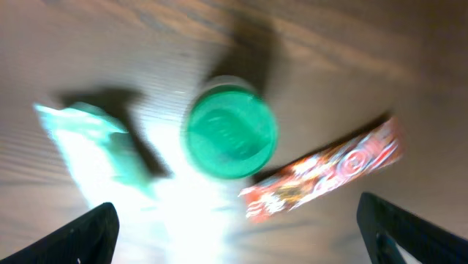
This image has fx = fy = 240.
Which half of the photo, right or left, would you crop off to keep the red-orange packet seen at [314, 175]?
Left.

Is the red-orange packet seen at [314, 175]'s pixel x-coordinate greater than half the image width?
Yes.

